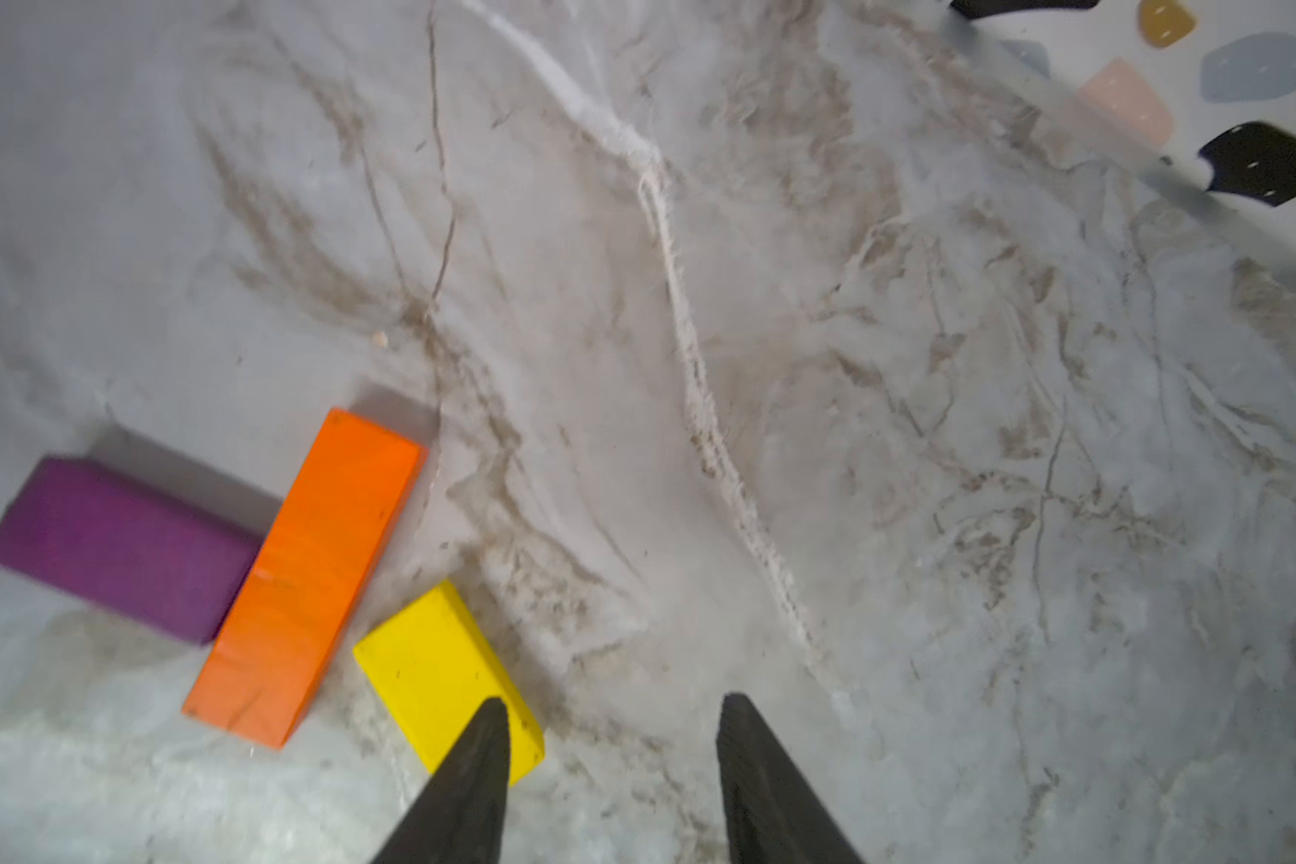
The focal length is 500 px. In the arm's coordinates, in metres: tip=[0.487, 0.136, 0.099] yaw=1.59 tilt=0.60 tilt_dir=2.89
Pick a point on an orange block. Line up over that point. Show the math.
Orange block: pixel (255, 687)
Spot straight below the gripper: (578, 623)
Error right in the image ≈ -0.093 m
Error up in the image ≈ -0.010 m
Image right, in the arm's axes = (cos(yaw), sin(yaw)) = (cos(1.59), sin(1.59)) = (-0.019, 1.000)
Image up, in the arm's axes = (-sin(yaw), cos(yaw)) = (-1.000, -0.019)
Move = error right × image right + error up × image up = -0.093 × (-0.019, 1.000) + (-0.010) × (-1.000, -0.019) = (0.012, -0.093) m
Goal = tip + move = (0.487, 0.136) + (0.012, -0.093) = (0.499, 0.043) m
Length of the move = √(0.012² + (-0.093)²) = 0.094 m
Lined up before the move (within 0.02 m)? 0.094 ≥ 0.02, so no
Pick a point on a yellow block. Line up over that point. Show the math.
Yellow block: pixel (428, 659)
Spot straight below the gripper: (578, 623)
Error right in the image ≈ -0.046 m
Error up in the image ≈ -0.005 m
Image right, in the arm's axes = (cos(yaw), sin(yaw)) = (cos(1.59), sin(1.59)) = (-0.019, 1.000)
Image up, in the arm's axes = (-sin(yaw), cos(yaw)) = (-1.000, -0.019)
Move = error right × image right + error up × image up = -0.046 × (-0.019, 1.000) + (-0.005) × (-1.000, -0.019) = (0.006, -0.046) m
Goal = tip + move = (0.487, 0.136) + (0.006, -0.046) = (0.493, 0.090) m
Length of the move = √(0.006² + (-0.046)²) = 0.046 m
Lined up before the move (within 0.02 m)? 0.046 ≥ 0.02, so no
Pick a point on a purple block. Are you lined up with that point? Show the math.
Purple block: pixel (93, 533)
Spot straight below the gripper: (578, 623)
Error right in the image ≈ -0.134 m
Error up in the image ≈ 0.031 m
Image right, in the arm's axes = (cos(yaw), sin(yaw)) = (cos(1.59), sin(1.59)) = (-0.019, 1.000)
Image up, in the arm's axes = (-sin(yaw), cos(yaw)) = (-1.000, -0.019)
Move = error right × image right + error up × image up = -0.134 × (-0.019, 1.000) + 0.031 × (-1.000, -0.019) = (-0.028, -0.135) m
Goal = tip + move = (0.487, 0.136) + (-0.028, -0.135) = (0.459, 0.001) m
Length of the move = √((-0.028)² + (-0.135)²) = 0.138 m
Lined up (within 0.02 m)? 0.138 ≥ 0.02, so no
